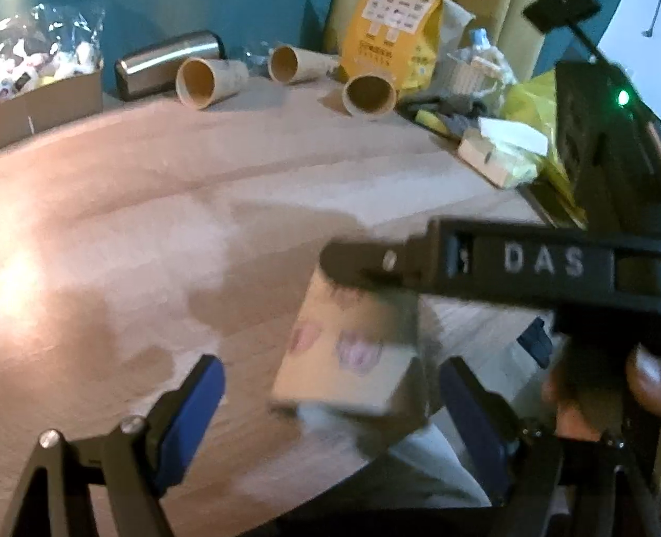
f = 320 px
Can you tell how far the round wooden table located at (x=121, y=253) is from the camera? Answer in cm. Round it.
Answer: Estimated at 20 cm.
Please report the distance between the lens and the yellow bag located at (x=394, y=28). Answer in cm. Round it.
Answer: 41 cm, roughly.
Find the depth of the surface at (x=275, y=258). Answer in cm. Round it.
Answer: About 23 cm from the camera.
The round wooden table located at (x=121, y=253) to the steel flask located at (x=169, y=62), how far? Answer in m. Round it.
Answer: roughly 0.33 m
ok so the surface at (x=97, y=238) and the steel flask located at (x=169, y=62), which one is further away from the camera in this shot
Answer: Probably the steel flask located at (x=169, y=62).
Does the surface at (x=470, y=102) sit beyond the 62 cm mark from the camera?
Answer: No.
